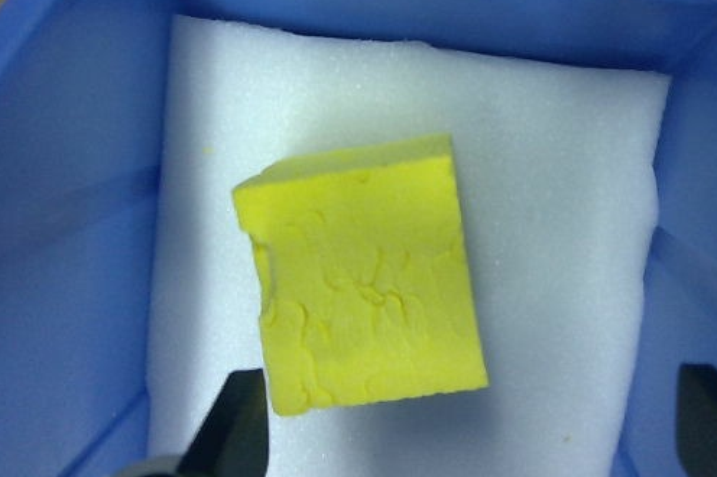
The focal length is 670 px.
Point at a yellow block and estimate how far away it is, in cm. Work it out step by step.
Pixel: (369, 271)
Edge pixels: (261, 293), (466, 260)
Apparent span = sqrt((466 - 261)^2 + (293 - 260)^2) = 208 px
Actual span: about 5.7 cm
Depth = focal length * actual span / apparent span = 670 * 5.7 / 208 = 18.4 cm
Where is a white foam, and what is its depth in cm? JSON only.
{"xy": [570, 229], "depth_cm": 22.5}
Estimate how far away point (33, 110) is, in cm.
16.2
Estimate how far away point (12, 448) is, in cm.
16.6
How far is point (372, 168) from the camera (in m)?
0.185
